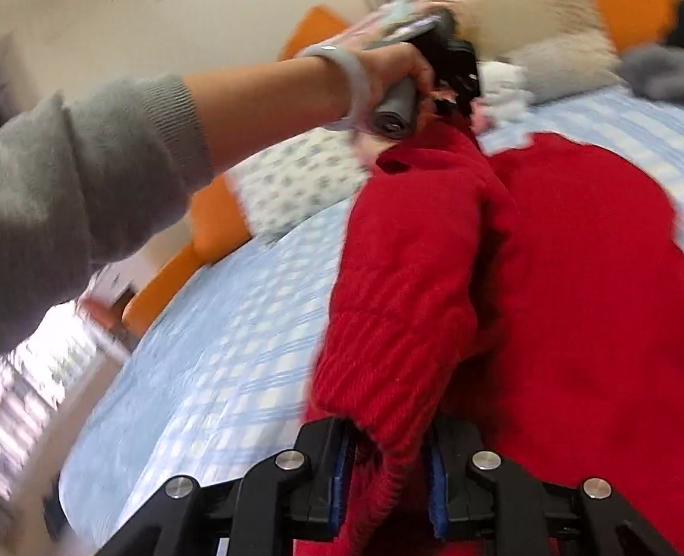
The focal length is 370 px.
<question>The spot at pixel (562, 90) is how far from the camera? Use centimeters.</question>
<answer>67.4</answer>
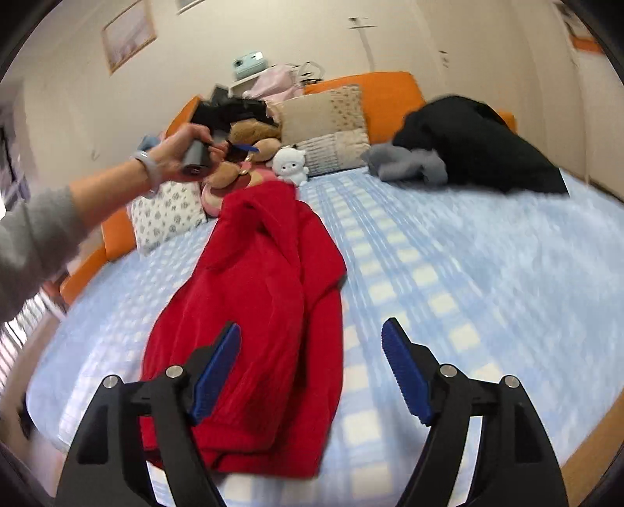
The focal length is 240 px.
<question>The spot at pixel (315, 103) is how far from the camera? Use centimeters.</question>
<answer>80.5</answer>
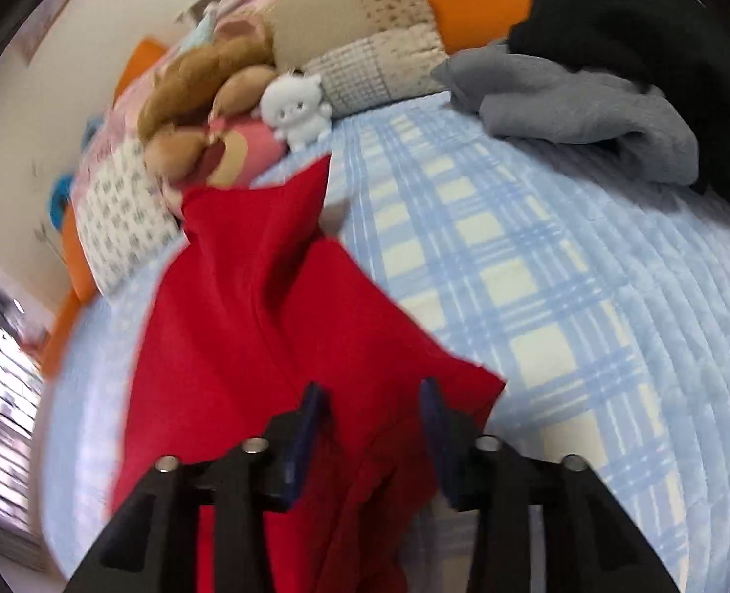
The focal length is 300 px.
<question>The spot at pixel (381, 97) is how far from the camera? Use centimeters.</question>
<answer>48.2</answer>
